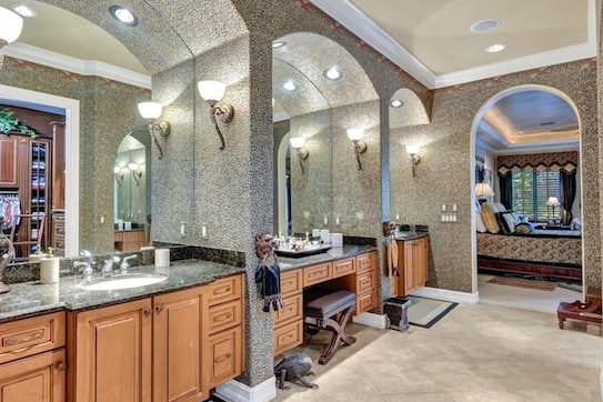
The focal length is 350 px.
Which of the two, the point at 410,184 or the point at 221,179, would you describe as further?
the point at 410,184

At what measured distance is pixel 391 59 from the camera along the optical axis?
416 cm

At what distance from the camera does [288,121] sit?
14.3 feet

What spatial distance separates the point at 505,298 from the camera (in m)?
5.23

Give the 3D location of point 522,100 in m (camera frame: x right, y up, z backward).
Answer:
(3.90, 1.77, -6.44)

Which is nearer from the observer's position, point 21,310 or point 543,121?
point 21,310

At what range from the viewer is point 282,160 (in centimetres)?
419

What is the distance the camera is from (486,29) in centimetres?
378

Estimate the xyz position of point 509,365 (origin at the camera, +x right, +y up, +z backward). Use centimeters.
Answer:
(177, -141, -303)

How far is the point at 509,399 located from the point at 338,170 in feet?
9.04

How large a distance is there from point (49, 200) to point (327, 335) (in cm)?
281

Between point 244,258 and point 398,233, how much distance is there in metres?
3.25

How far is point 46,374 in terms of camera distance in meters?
1.51

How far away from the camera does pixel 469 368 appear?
117 inches

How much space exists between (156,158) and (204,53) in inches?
37.4

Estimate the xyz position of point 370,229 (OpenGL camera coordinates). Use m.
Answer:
(0.78, -0.33, -4.04)

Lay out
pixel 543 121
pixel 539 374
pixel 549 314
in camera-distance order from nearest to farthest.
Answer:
pixel 539 374, pixel 549 314, pixel 543 121

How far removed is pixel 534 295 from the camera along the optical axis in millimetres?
5347

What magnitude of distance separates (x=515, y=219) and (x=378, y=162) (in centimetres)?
547

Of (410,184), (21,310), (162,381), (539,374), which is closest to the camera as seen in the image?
(21,310)

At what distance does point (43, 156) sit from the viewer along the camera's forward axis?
2.24 meters

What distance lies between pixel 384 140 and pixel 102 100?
114 inches

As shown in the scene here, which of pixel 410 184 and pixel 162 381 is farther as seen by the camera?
pixel 410 184
